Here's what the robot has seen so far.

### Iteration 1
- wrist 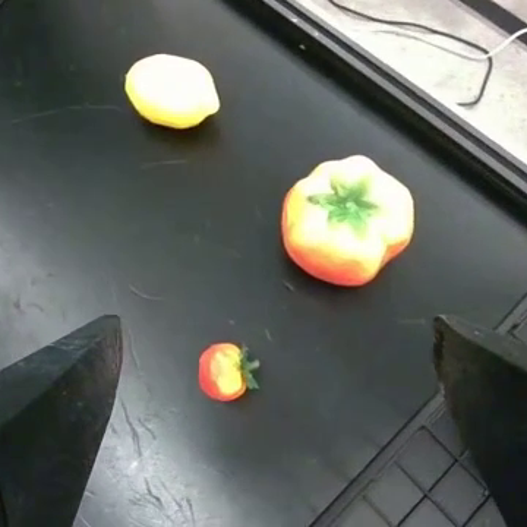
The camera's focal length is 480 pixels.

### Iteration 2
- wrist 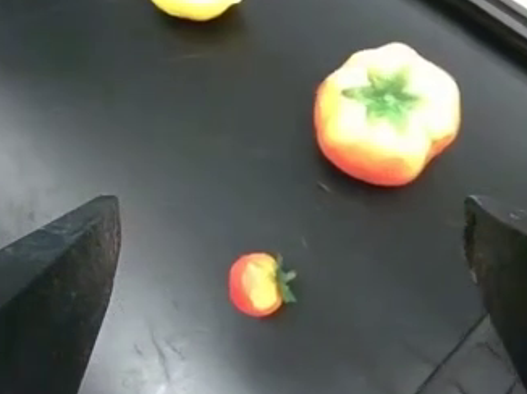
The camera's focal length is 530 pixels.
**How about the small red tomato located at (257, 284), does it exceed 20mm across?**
Yes.

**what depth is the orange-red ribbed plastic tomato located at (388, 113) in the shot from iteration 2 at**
Roughly 280mm.

